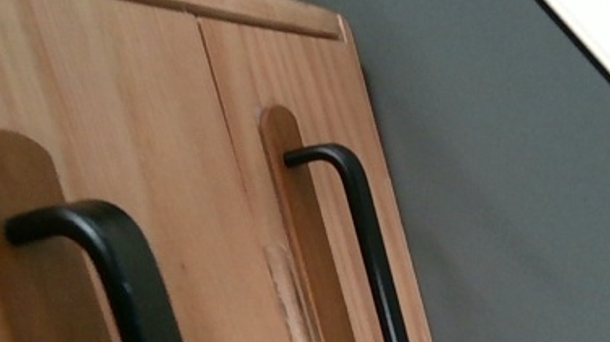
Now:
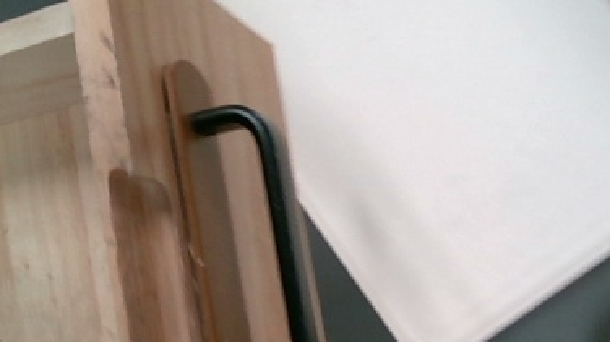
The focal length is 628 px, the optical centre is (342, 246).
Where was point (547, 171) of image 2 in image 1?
out of view
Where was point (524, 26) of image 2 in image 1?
out of view
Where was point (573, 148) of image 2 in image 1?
out of view
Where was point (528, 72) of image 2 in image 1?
out of view
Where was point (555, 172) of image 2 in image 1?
out of view
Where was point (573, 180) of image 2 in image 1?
out of view
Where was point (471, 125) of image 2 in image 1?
out of view
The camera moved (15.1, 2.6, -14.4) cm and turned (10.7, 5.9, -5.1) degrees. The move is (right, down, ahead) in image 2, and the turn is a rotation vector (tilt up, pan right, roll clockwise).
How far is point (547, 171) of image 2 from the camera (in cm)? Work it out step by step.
In image 1: out of view, so can't triangulate
Estimated depth ≈ 44.2 cm
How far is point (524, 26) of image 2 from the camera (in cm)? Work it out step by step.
In image 1: out of view, so can't triangulate
Estimated depth ≈ 44.4 cm
